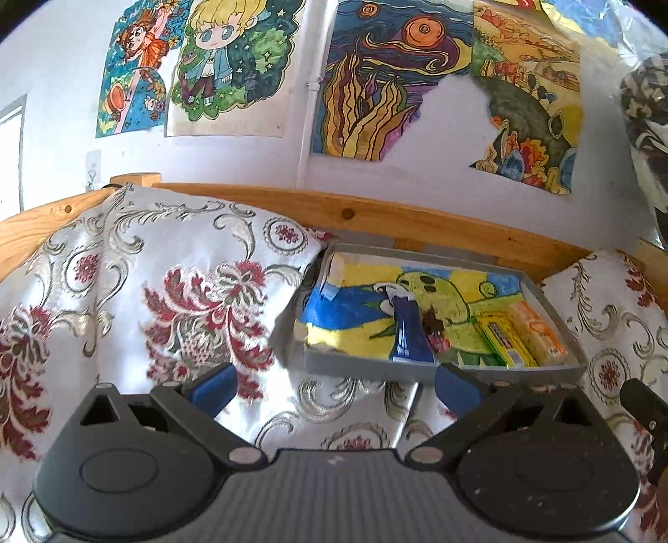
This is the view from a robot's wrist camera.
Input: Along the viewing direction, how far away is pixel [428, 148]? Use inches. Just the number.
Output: 19
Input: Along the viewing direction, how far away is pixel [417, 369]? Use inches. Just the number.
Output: 11
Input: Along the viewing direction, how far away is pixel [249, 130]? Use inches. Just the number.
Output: 20
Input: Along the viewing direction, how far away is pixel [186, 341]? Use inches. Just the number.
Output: 11
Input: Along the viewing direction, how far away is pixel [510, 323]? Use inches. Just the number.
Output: 15
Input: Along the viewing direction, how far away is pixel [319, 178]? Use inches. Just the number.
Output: 21
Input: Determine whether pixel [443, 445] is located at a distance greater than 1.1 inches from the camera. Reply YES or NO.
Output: YES
